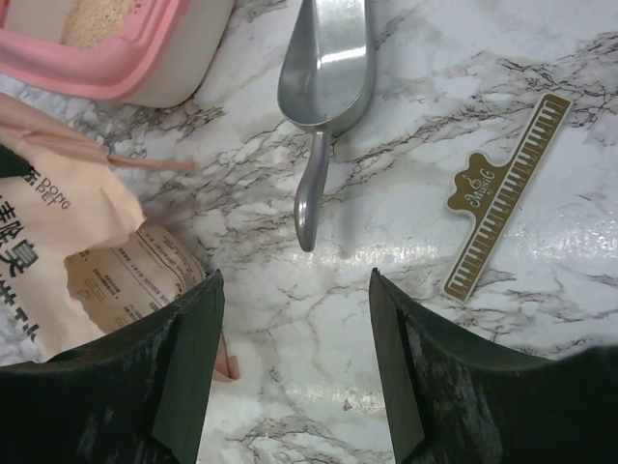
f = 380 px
Operator: If your gaze crosses the photo side to side and lands on the metal scoop at (x=329, y=63) earlier than the small ruler-like tag at (x=488, y=188), which edge is it heading toward, right or left?
Robot: Right
Operator: If you covered the right half of this photo with your hand, would most of the small ruler-like tag at (x=488, y=188) still be visible?
Robot: No
Operator: Taking image rows numbered from the bottom, is the row of the small ruler-like tag at (x=488, y=188) minus the row of the metal scoop at (x=329, y=63) negative or positive?
Robot: Negative
